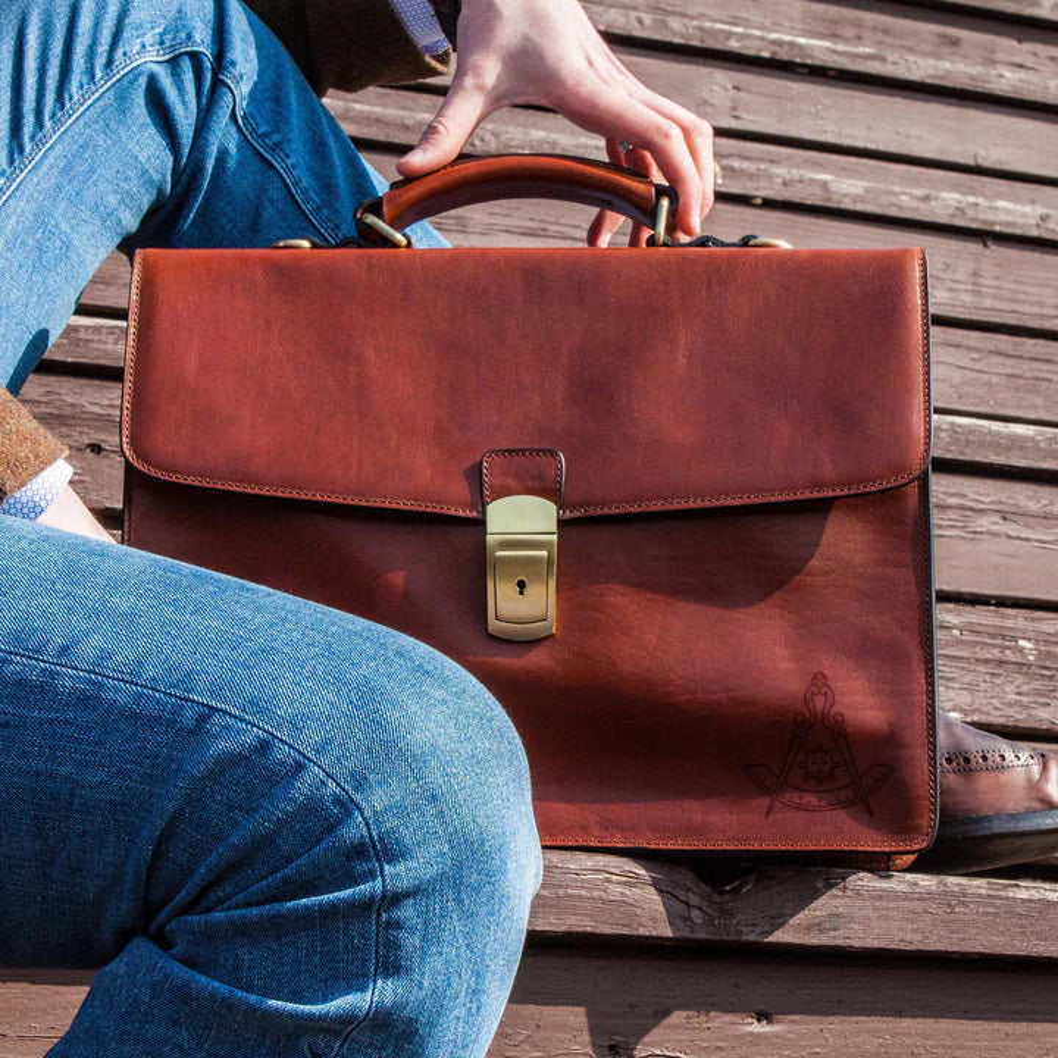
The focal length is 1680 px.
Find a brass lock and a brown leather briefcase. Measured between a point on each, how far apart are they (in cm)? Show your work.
Brass lock: pixel (520, 566), depth ≈ 80.3 cm
Brown leather briefcase: pixel (581, 497), depth ≈ 81.5 cm
Gap in the image plane ≈ 4.4 cm
Depth gap = 81.5 - 80.3 = 1.2 cm
Straight-line distance = sqrt(gap in the image plane^2 + depth gap^2) = sqrt(4.4^2 + 1.2^2) = 4.6 cm
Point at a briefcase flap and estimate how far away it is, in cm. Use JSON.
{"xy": [528, 372], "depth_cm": 82.9}
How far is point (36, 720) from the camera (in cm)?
58.1
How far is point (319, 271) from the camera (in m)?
0.84
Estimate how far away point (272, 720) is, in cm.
58.3
